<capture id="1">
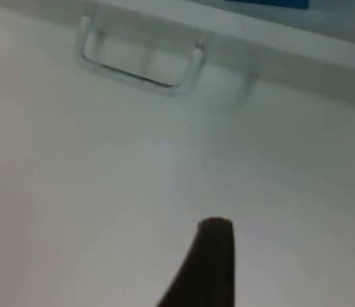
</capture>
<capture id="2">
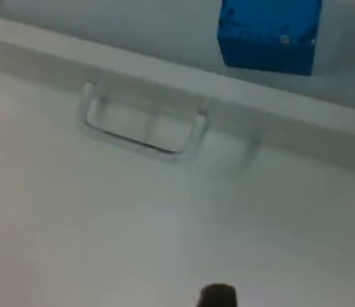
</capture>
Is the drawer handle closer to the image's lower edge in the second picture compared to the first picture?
yes
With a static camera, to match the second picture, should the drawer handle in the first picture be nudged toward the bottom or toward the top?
toward the bottom
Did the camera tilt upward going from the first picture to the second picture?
yes
